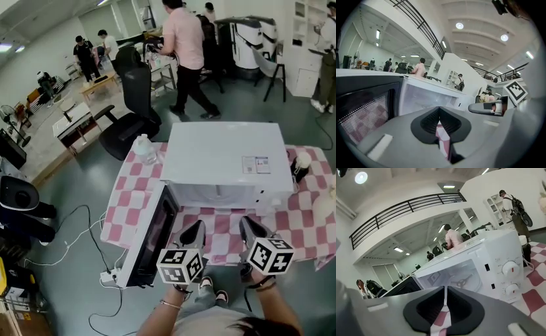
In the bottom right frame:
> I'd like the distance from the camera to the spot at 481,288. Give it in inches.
8.9 inches from the camera.
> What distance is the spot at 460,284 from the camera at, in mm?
It's 353 millimetres away.
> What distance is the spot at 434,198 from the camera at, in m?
2.647 metres or so.
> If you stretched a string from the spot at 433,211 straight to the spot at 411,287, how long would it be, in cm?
Roughly 282.7 centimetres in a straight line.
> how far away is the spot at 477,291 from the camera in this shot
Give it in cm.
About 22.3 centimetres.
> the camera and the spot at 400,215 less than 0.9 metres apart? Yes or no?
No.
